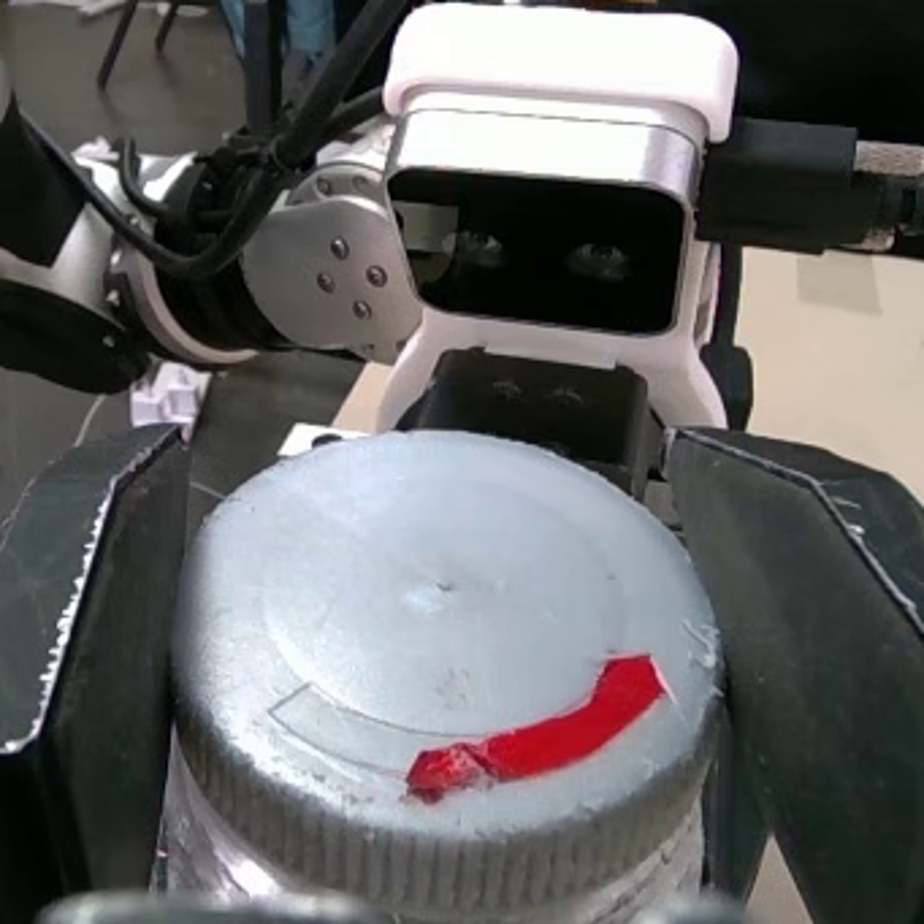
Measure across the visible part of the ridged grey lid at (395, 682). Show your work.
True size ≈ 4.1 cm
Opposite edges: (173, 656), (717, 720)
Size in pixels = √((717 − 173)² + (720 − 656)²) = 548 px
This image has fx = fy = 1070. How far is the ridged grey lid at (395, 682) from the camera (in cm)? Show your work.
Distance = focal length × true size ÷ size in pixels = 1070 × 4.1 ÷ 548 = 8.0 cm
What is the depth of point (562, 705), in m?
0.077
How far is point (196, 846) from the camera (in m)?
0.080
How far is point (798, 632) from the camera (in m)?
0.077
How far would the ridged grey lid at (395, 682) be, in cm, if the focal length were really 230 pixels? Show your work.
Distance = focal length × true size ÷ size in pixels = 230 × 4.1 ÷ 548 = 1.7 cm
